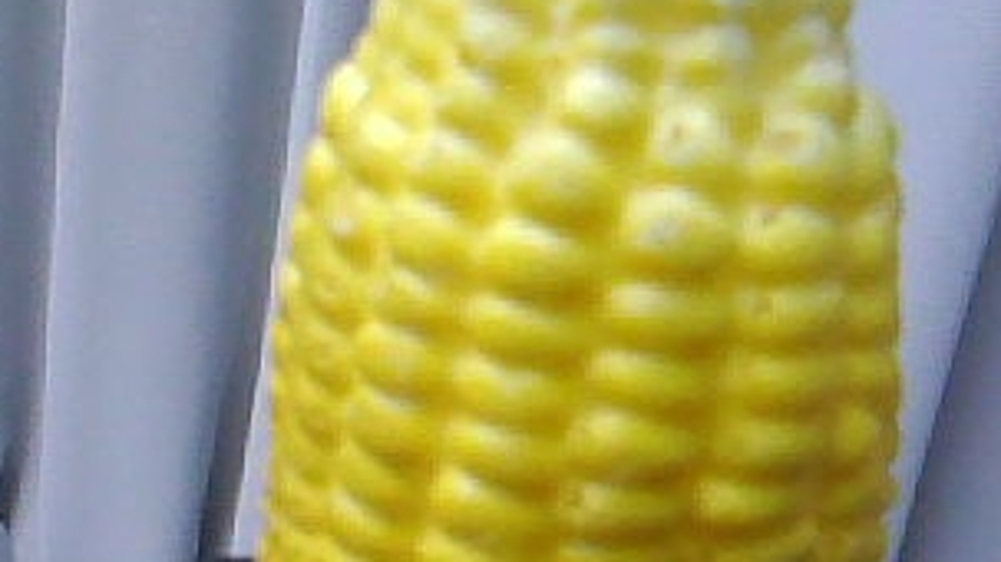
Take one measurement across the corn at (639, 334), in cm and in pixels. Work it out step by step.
Physical span ~ 3.8 cm
Edges: (283, 309), (893, 352)
Span in pixels = sqrt((893 - 283)**2 + (352 - 309)**2) = 612 px
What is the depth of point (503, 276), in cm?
9.2
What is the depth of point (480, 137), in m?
0.093
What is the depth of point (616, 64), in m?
0.092
